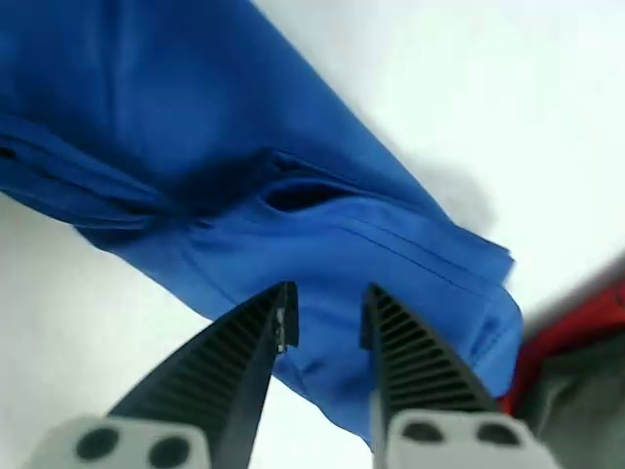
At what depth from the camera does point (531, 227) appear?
19.1 centimetres

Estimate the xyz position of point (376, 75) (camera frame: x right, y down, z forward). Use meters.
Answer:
(0.026, -0.058, 0.168)

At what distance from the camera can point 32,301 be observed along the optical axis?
0.671ft

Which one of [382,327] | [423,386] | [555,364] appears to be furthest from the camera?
[555,364]

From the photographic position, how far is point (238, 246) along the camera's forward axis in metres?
0.173

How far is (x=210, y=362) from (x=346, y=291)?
0.096 meters

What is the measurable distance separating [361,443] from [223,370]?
174mm

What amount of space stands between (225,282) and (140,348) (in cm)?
6.9

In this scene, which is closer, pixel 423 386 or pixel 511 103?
pixel 423 386

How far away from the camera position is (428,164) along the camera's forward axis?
18.1 centimetres

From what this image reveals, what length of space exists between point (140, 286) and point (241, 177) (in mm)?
73

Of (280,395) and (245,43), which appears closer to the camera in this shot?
(245,43)

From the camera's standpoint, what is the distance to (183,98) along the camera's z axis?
16.9 cm

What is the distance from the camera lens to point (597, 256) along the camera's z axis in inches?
7.74

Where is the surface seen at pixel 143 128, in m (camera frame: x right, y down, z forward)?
(-0.064, -0.039, 0.173)

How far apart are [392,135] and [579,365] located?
12.5 cm

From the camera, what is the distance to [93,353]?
215 mm

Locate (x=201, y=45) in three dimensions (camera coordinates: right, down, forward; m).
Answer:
(-0.038, -0.067, 0.161)

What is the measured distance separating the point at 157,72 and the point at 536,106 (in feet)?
0.474

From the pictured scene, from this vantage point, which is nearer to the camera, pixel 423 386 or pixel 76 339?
pixel 423 386

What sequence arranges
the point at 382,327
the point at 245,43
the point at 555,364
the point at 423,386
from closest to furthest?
the point at 423,386
the point at 382,327
the point at 245,43
the point at 555,364

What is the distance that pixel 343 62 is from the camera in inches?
6.52

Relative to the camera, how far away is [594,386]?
7.14 inches
